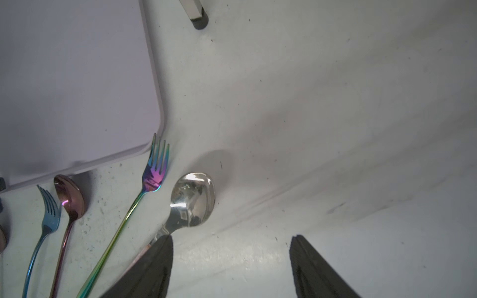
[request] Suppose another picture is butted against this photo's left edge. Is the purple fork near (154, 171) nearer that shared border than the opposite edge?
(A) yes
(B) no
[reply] A
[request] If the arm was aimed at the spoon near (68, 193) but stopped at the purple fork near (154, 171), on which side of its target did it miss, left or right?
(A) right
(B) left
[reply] A
